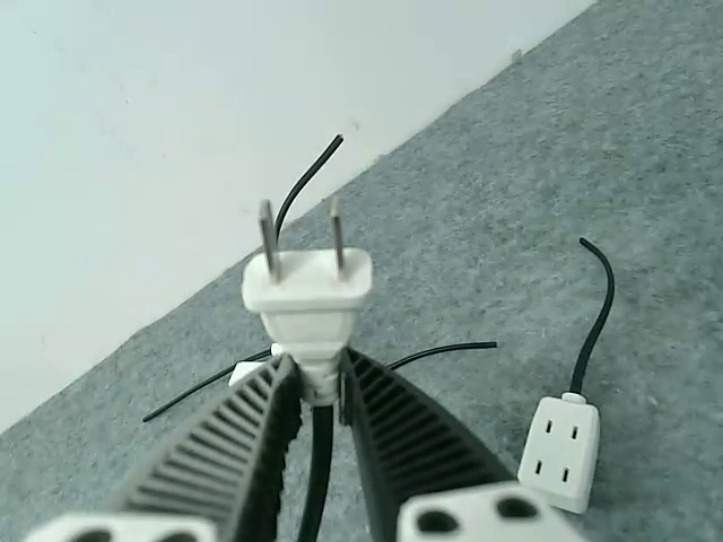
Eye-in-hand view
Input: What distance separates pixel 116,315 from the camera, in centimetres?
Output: 49.2cm.
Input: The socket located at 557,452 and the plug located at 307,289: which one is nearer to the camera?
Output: The plug.
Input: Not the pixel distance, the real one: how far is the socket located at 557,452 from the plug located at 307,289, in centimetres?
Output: 19.8cm.
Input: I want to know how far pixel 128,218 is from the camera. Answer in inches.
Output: 18.0in.
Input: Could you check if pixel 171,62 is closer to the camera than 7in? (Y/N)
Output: N.
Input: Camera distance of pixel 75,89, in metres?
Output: 0.397m.
